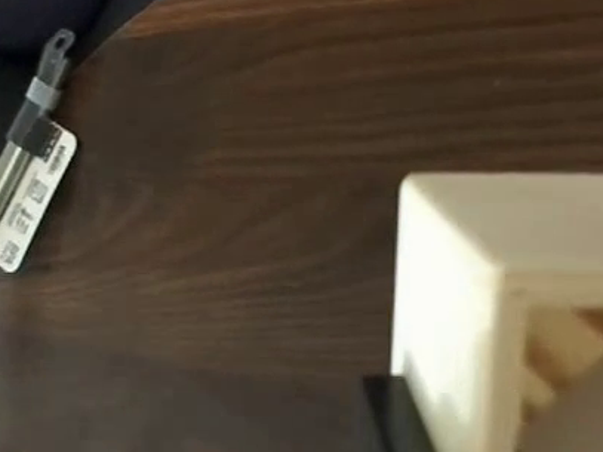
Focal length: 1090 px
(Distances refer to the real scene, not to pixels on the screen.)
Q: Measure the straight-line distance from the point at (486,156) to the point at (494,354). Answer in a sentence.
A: The point at (486,156) and the point at (494,354) are 259 millimeters apart.
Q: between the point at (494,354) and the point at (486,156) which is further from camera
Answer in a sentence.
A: Between the point at (494,354) and the point at (486,156), the object deeper in the scene is the point at (486,156).
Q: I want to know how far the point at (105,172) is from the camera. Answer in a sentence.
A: The photo places the point at (105,172) at a depth of 513 millimeters.
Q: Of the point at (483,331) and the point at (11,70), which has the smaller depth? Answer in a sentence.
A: Of the point at (483,331) and the point at (11,70), the shallower in depth is the point at (483,331).
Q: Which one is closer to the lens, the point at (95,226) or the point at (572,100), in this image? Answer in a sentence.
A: Comparing how far the point at (95,226) and the point at (572,100) are from the camera, the nearer is the point at (572,100).
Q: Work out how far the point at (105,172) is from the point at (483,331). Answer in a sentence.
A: In the real scene, the point at (105,172) and the point at (483,331) are separated by 410 millimeters, point to point.
